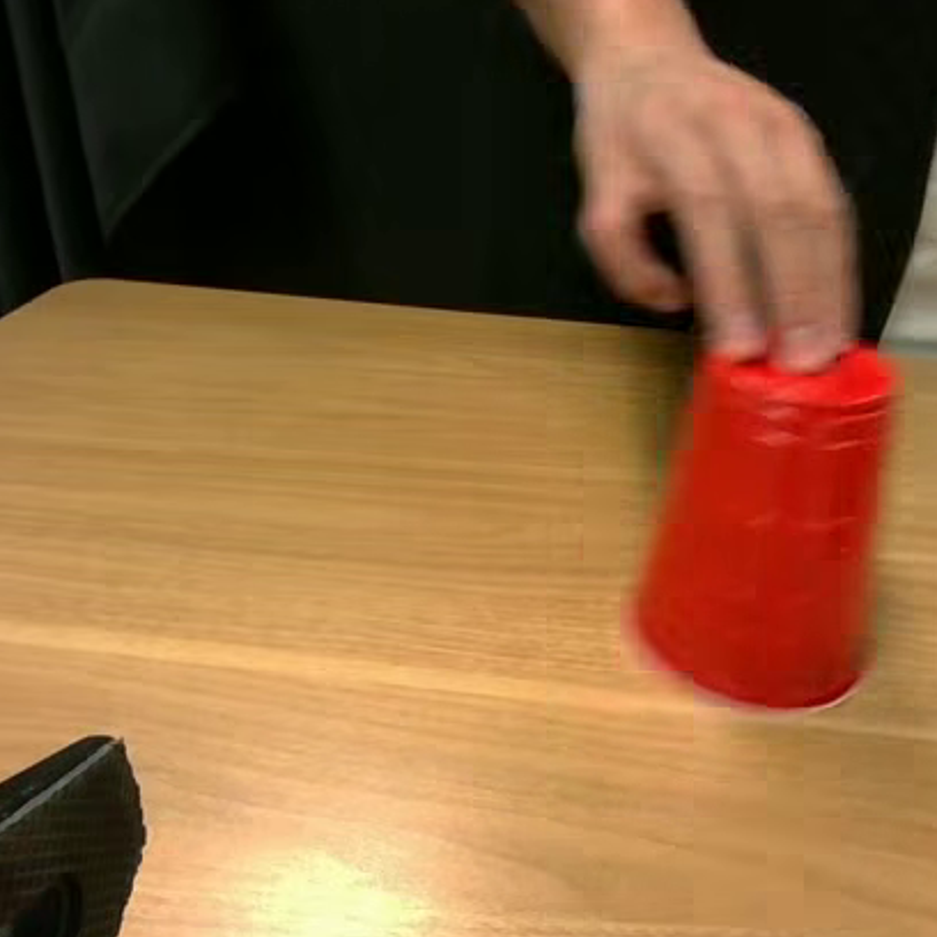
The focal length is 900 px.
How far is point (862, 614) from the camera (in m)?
0.321
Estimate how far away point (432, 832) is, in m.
0.264
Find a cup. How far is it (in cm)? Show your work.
Pixel: (754, 591)
Edges: (664, 510), (872, 533)
Span in the image = sqrt((872 - 664)**2 + (533 - 510)**2) = 209 px
Actual span ~ 6.9 cm
Distance from the camera = focal length * actual span / span in the image = 900 * 6.9 / 209 = 29.7 cm
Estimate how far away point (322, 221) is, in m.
0.636
